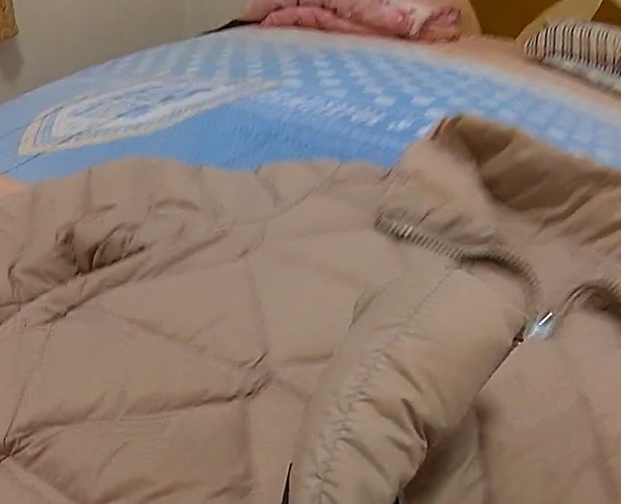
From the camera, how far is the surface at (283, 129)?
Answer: I'd say 0.462 metres.
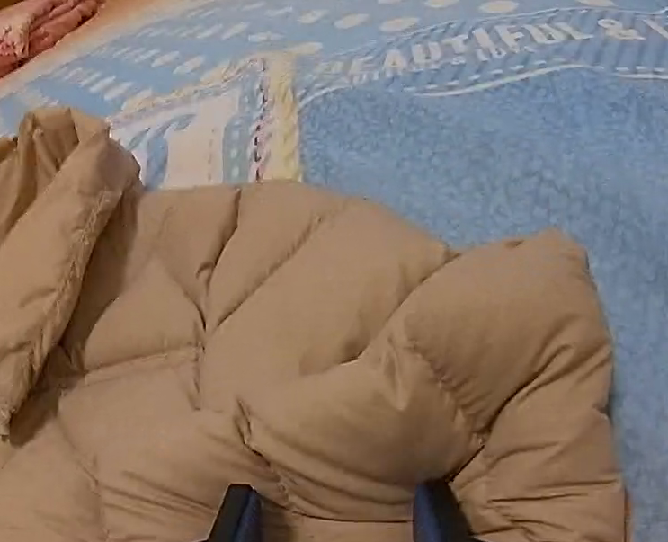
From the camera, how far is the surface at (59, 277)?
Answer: I'd say 0.171 metres.
